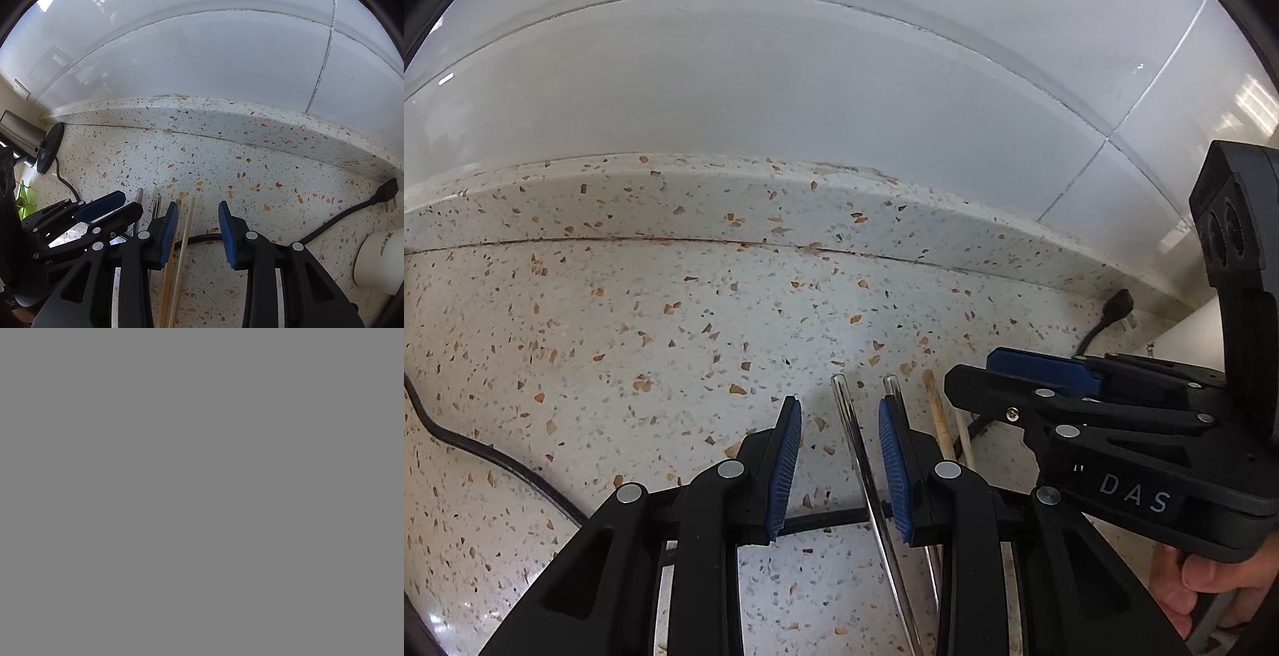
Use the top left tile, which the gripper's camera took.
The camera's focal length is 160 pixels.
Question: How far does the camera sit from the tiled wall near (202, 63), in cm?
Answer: around 9.7 centimeters

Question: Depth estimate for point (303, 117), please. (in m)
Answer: around 0.102 meters

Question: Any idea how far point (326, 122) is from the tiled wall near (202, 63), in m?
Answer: around 0.113 meters

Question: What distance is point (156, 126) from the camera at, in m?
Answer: around 0.184 meters

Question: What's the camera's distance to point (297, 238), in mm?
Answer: around 112 millimeters

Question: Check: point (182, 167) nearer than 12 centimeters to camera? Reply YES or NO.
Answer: NO

